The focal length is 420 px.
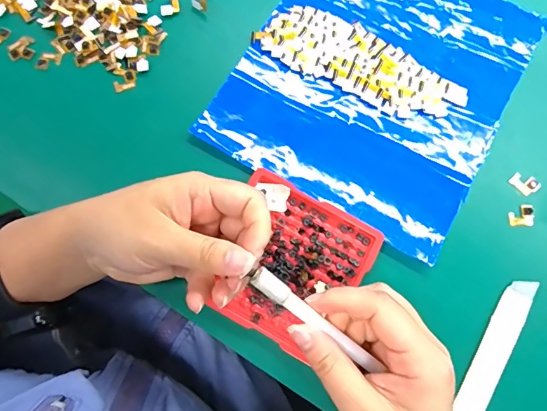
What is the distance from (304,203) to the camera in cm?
29.8

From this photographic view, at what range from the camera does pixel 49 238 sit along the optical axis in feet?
0.788

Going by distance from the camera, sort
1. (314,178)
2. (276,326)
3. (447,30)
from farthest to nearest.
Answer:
(447,30) → (314,178) → (276,326)

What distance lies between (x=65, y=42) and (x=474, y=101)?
31.7 cm

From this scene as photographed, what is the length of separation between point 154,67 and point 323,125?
137 mm

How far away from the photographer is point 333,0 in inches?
13.39

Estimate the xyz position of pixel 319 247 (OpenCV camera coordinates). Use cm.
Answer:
(3.1, 2.9, 29.0)

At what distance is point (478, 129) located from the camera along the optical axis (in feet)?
1.032

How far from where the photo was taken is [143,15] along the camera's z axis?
0.324 m

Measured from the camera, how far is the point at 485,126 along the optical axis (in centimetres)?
31.4

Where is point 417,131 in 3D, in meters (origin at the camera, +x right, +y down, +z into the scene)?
(0.108, -0.056, 0.317)

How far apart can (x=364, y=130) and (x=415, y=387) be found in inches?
7.16

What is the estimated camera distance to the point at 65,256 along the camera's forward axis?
241mm

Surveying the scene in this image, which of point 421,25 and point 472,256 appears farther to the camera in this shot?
point 421,25

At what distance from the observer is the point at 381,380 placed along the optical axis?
0.717 feet

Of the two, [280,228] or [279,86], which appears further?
[279,86]

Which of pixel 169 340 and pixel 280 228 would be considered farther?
pixel 169 340

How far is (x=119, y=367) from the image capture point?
0.937 ft

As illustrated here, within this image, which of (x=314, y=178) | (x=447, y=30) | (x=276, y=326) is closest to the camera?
(x=276, y=326)

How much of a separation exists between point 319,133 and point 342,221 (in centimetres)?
7.0

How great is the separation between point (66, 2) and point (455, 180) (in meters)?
0.327

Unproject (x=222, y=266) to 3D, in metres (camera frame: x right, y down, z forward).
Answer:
(-0.027, 0.032, 0.217)

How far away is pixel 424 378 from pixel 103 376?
0.198 metres
